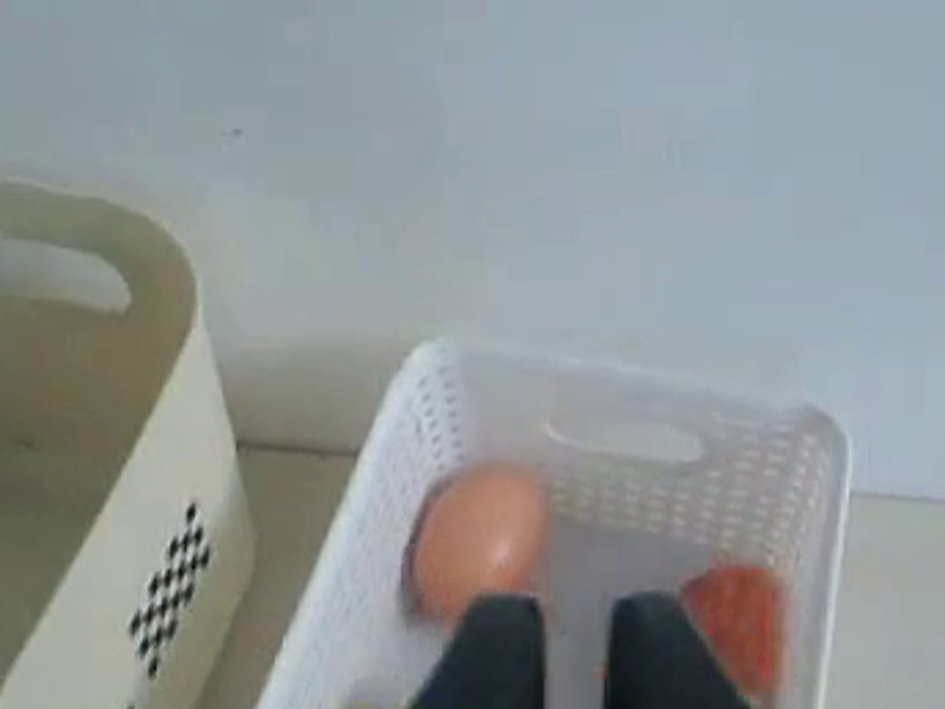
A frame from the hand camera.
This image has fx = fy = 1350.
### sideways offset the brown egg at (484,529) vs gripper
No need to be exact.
Left 0.03 meters.

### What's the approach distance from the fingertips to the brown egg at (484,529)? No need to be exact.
Around 0.30 meters.

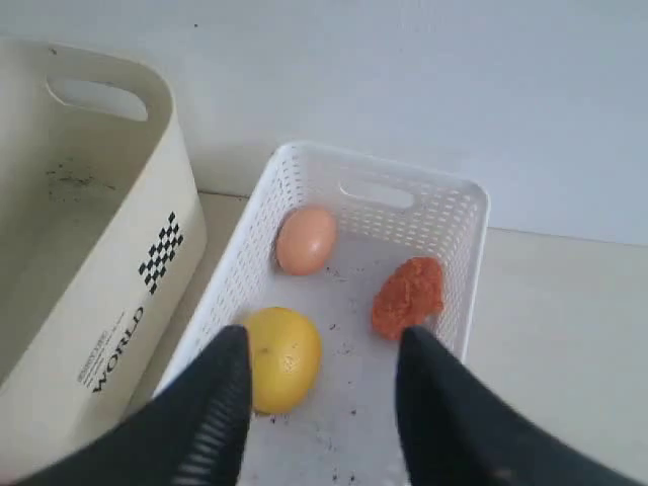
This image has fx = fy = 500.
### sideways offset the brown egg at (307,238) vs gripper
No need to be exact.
Left 0.01 meters.

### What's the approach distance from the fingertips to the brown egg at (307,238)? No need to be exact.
Around 0.24 meters.

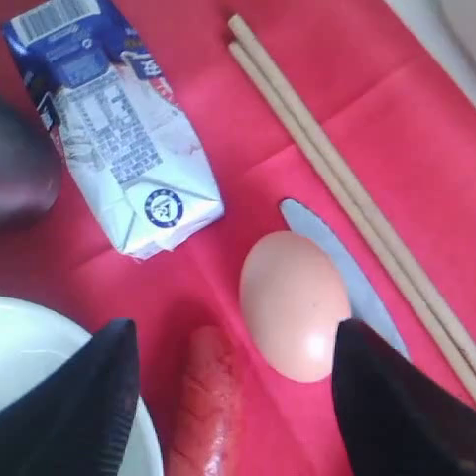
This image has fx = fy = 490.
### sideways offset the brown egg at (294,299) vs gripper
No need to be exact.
Right 0.02 meters.

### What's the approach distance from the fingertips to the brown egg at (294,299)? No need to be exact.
Around 0.06 meters.

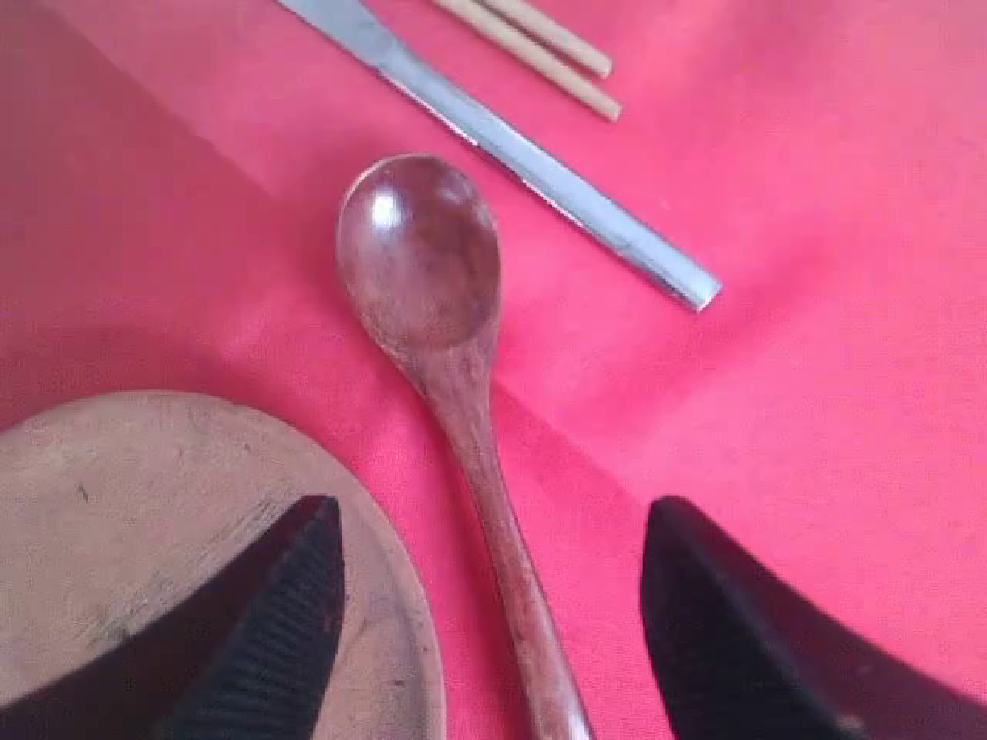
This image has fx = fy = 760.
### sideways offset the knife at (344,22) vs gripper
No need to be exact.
Left 0.04 meters.

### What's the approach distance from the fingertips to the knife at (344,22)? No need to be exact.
Around 0.13 meters.

